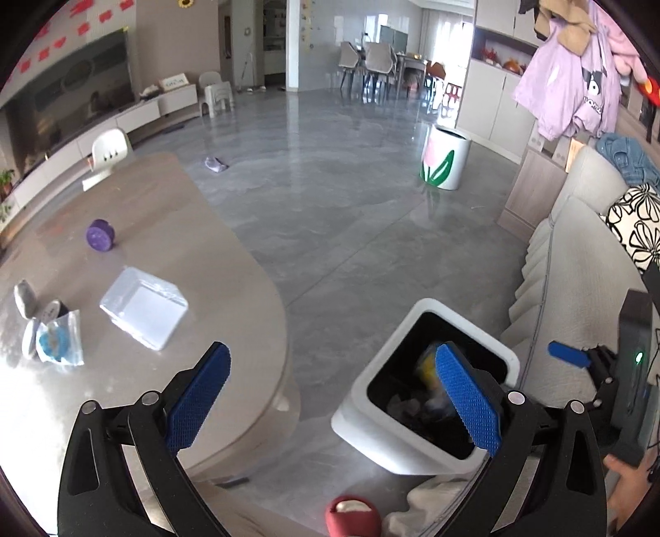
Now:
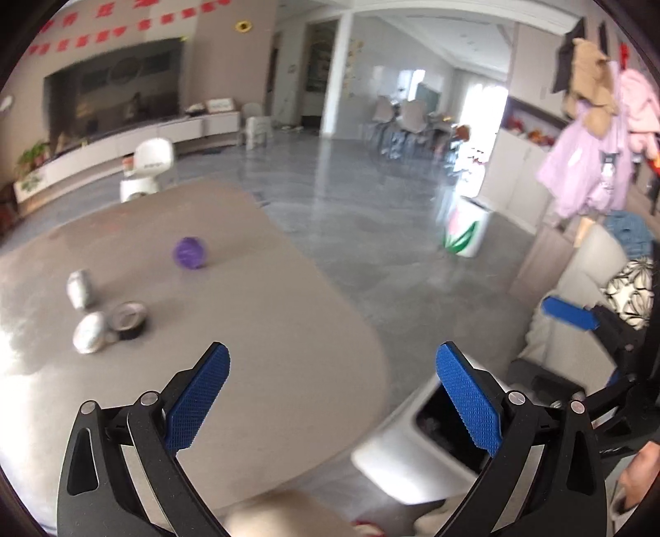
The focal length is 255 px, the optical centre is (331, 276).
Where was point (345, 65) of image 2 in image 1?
[300, 18]
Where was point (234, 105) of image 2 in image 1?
[188, 79]
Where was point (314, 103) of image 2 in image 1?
[275, 61]
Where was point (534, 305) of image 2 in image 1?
[528, 236]
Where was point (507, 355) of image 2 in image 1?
[501, 292]
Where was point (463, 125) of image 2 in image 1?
[436, 63]
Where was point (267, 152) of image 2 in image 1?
[232, 116]
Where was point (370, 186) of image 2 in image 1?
[339, 130]
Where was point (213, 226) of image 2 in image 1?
[135, 201]
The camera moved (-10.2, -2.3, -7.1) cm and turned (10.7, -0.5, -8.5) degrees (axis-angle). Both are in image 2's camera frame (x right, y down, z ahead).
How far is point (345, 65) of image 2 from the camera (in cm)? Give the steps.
Same point in image 1: (300, 18)
Lens distortion: too large to triangulate
Depth ≈ 280.4 cm
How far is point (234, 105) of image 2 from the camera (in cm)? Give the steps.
Same point in image 1: (188, 79)
Lens distortion: too large to triangulate
Depth ≈ 233.2 cm
